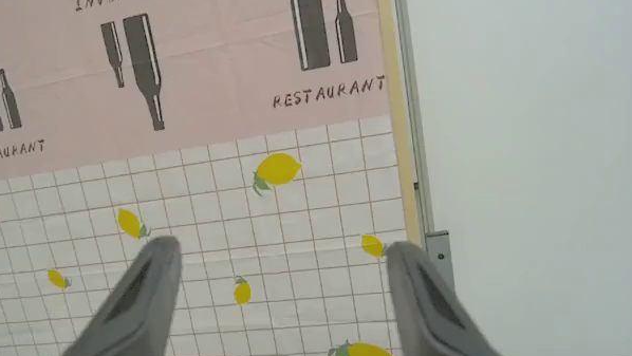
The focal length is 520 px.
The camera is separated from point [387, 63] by 68.8 cm.
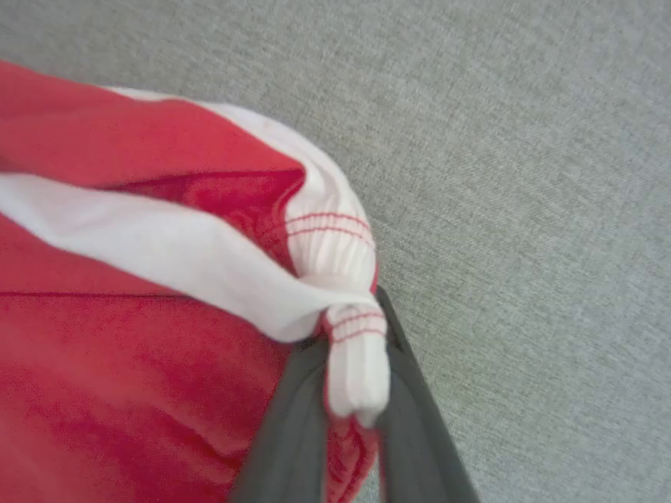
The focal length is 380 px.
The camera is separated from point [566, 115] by 11.6 cm.
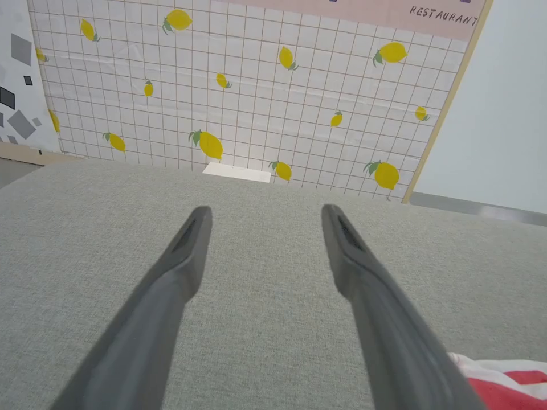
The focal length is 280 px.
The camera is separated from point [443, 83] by 69.4 cm.
